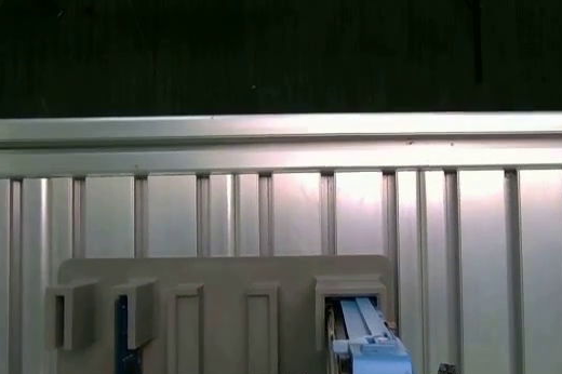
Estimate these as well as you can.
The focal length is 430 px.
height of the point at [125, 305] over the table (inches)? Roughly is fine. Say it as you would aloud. One inch.
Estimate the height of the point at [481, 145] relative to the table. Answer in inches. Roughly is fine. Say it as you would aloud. Zero inches.
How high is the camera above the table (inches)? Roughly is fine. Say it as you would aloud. Eleven inches.
